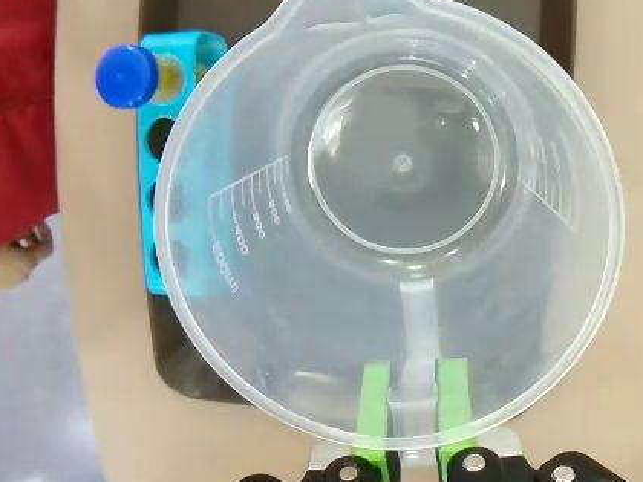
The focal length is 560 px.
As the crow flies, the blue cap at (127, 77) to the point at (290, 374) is 20.6 cm.
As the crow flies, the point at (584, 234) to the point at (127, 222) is 37.3 cm.
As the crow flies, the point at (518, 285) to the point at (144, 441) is 43.5 cm.
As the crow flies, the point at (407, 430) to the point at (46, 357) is 177.6 cm.
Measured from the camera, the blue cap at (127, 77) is 26.9 cm away.
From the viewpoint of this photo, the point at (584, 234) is 11.0 cm away.
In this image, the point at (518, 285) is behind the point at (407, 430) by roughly 2.9 cm.
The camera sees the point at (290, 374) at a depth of 12.6 cm.
